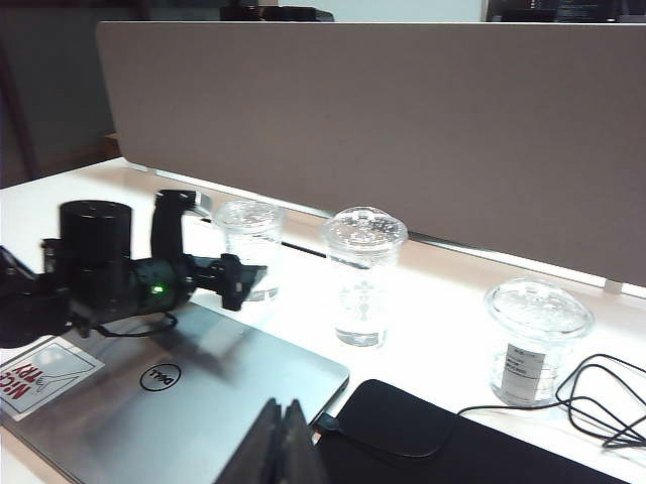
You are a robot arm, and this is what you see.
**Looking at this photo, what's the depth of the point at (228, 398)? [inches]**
About 17.7 in.

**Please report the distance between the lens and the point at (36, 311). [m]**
About 0.388 m.

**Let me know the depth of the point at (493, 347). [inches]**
About 17.8 in.

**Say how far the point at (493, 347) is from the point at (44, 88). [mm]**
About 3005 mm.

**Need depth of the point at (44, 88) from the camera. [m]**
About 2.652 m.

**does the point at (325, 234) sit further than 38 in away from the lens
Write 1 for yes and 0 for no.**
0

